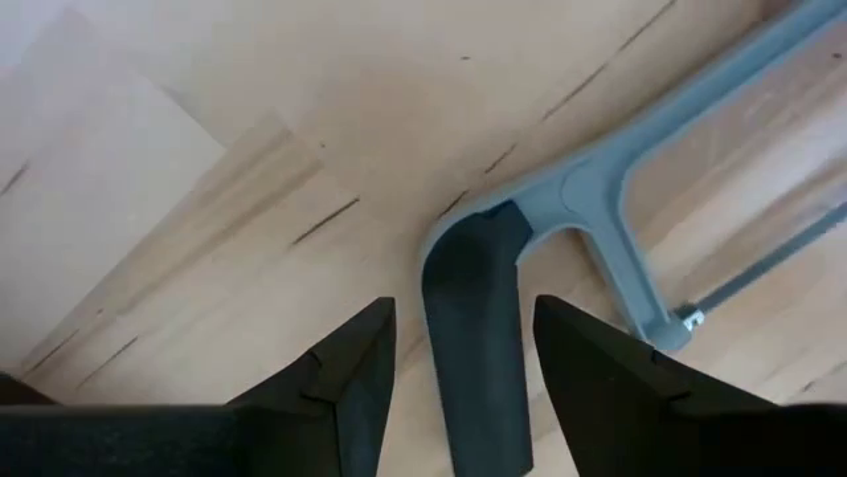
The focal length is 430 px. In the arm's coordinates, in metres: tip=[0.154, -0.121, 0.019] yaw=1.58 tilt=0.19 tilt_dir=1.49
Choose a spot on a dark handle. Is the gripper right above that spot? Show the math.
Dark handle: at (477, 333)
Spot straight below the gripper: (456, 297)
Gap right in the picture ≈ 0.006 m
Gap up in the picture ≈ -0.011 m
Picture right, in the arm's axes = (cos(yaw), sin(yaw)) = (cos(1.58), sin(1.58)) = (-0.009, 1.000)
Picture up, in the arm's axes = (-sin(yaw), cos(yaw)) = (-1.000, -0.009)
Move = gap right · picture right + gap up · picture up = 0.006 · (-0.009, 1.000) + (-0.011) · (-1.000, -0.009) = (0.011, 0.006) m
Goal = tip + move = (0.154, -0.121) + (0.011, 0.006) = (0.165, -0.115) m
Length of the move = √(0.011² + 0.006²) = 0.013 m
Lined up (within 0.02 m)? 0.013 < 0.02, so yes
